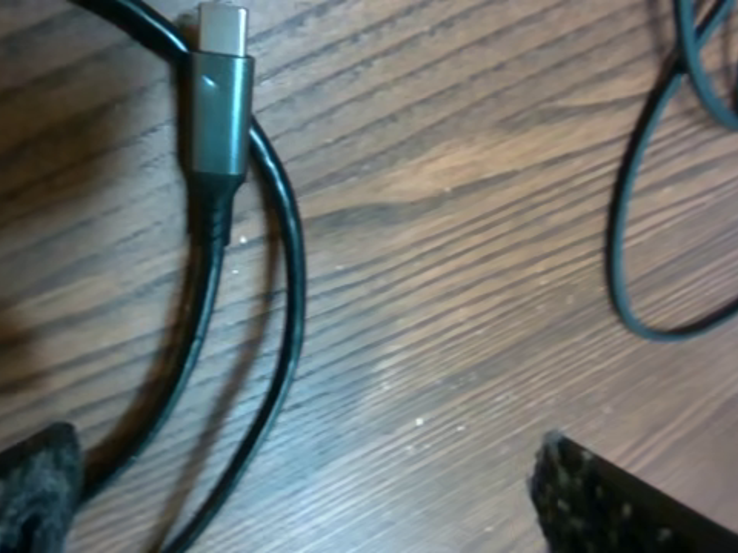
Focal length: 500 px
the grey connector @ 222,76 side relative to gripper (left/right) ... Left
the grey connector @ 222,76 up/down from approach axis (gripper frame) ... Up: 7 centimetres
sensor-to-grey connector @ 222,76 distance ... 9 centimetres
